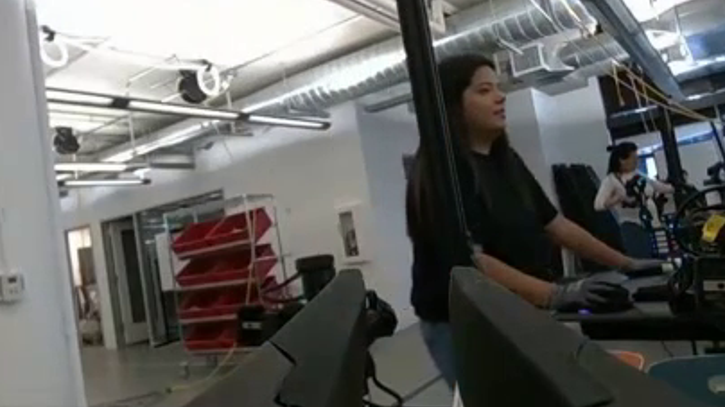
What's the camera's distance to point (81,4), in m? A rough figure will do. 3.5 m.
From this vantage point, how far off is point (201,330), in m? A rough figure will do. 5.1 m.
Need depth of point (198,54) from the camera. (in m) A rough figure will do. 4.5 m.
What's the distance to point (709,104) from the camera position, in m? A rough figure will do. 4.9 m.
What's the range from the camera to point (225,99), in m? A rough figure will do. 5.3 m.
